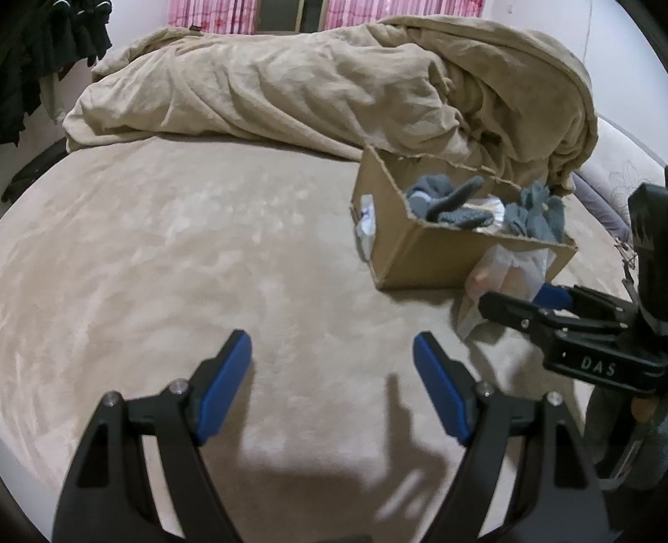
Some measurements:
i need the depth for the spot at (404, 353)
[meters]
I'd say 0.161 meters.

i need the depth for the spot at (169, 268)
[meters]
I'd say 0.169 meters.

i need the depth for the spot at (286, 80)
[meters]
I'd say 0.301 meters.

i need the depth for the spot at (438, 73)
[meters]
I'd say 0.301 meters.

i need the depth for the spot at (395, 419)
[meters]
I'd say 0.131 meters.

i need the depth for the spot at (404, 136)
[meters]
I'd say 0.343 meters.

